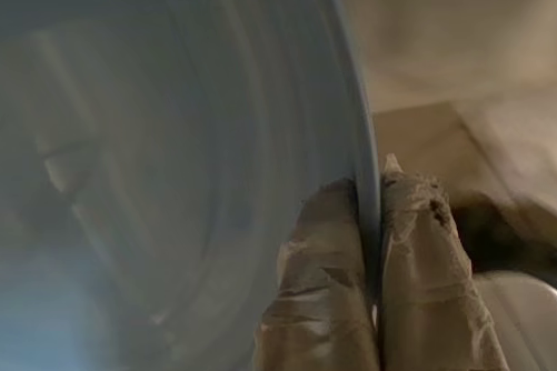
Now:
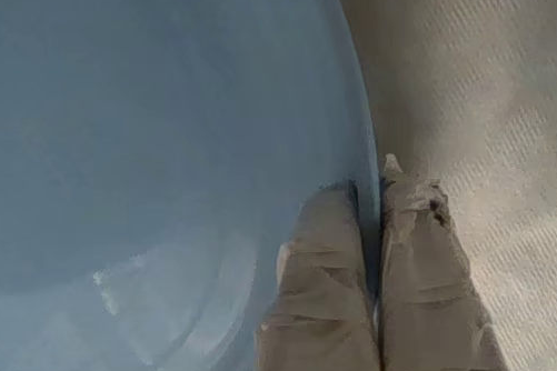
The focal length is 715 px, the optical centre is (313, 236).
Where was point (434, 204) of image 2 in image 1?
on the gripper
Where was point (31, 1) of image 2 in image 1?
out of view
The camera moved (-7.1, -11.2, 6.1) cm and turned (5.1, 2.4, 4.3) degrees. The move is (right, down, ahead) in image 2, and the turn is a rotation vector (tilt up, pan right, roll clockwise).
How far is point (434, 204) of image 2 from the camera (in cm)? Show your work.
Match in image 1: it moves with the camera, so can't triangulate
Depth by eye ≈ 11.8 cm
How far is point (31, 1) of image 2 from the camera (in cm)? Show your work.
Match in image 1: out of view, so can't triangulate
Depth by eye ≈ 15.3 cm
